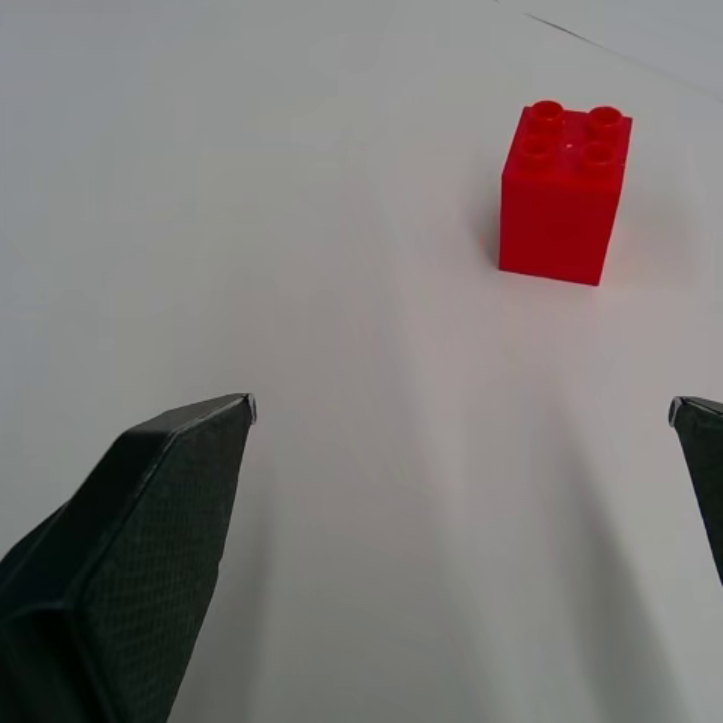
Tell me how long the red cube is, end to end. Use centimetres. Answer in a sentence.
The estimated length of the red cube is 4.7 centimetres.
Estimate how far from the lens the red cube is. Use centimetres. Answer in a sentence.
The distance from the camera to the red cube is 15.4 centimetres.
Determine whether the red cube is wider than 2 centimetres. (yes/no)
yes
